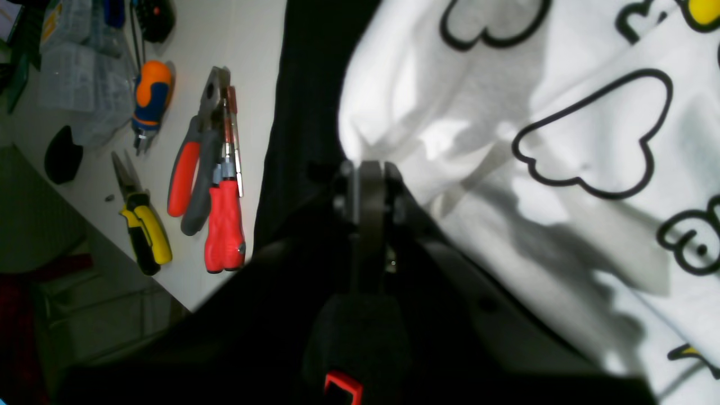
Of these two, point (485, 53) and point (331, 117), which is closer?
point (485, 53)

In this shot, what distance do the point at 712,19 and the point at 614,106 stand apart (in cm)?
4.1

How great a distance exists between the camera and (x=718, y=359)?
0.115 metres

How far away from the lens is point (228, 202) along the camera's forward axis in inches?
10.98

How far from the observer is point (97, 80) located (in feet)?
1.238

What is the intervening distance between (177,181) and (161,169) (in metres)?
0.081

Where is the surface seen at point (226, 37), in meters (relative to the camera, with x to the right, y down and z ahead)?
(-0.128, -0.155, 0.280)

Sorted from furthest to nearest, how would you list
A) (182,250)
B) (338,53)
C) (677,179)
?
(182,250) > (338,53) > (677,179)

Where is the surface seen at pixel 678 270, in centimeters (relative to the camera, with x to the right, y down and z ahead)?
(12.6, 2.6, 12.1)

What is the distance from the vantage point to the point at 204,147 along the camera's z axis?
288mm

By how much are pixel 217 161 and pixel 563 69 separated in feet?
0.890

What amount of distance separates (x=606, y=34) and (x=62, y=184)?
85.1 centimetres

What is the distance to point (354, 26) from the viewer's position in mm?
199

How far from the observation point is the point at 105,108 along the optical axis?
386 millimetres

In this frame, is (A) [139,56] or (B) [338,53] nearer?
(B) [338,53]

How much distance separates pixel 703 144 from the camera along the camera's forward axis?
0.114m

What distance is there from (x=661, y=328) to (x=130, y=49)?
573mm

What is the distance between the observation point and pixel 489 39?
149 millimetres

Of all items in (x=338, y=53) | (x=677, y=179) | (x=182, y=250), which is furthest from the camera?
(x=182, y=250)

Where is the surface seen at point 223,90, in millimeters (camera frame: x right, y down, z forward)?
(-129, -103, 274)

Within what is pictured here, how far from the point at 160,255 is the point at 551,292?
394mm

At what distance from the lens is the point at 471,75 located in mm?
150

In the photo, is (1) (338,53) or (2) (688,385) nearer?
(2) (688,385)
